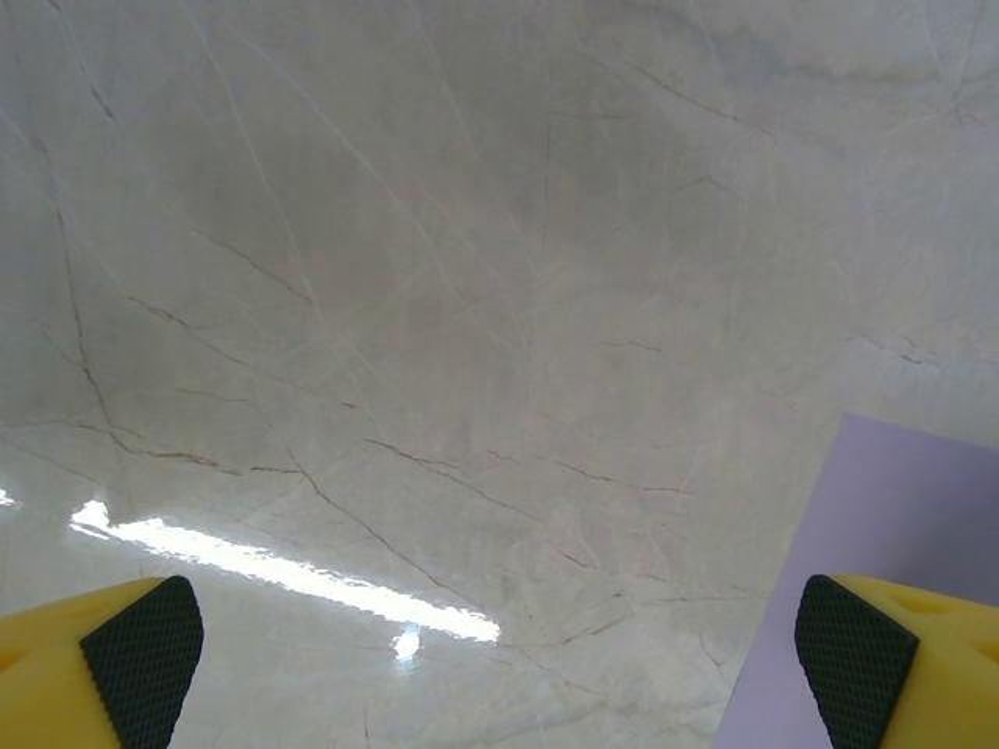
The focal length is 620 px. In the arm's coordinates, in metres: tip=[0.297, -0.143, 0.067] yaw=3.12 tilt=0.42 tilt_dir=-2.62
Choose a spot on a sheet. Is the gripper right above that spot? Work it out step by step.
Sheet: at (913, 515)
Spot straight below the gripper: (415, 482)
Gap right in the picture: about 0.162 m
Gap up in the picture: about -0.037 m
Picture right, in the arm's axes = (cos(yaw), sin(yaw)) = (cos(3.12), sin(3.12)) = (-1.000, 0.022)
Picture up, in the arm's axes = (-sin(yaw), cos(yaw)) = (-0.022, -1.000)
Move = gap right * picture right + gap up * picture up = 0.162 * (-1.000, 0.022) + (-0.037) * (-0.022, -1.000) = (-0.161, 0.041) m
Target = tip + move = (0.297, -0.143) + (-0.161, 0.041) = (0.136, -0.102) m
Length of the move = sqrt((-0.161)^2 + 0.041^2) = 0.166 m
Lined up (within 0.02 m)? 0.166 >= 0.02, so no
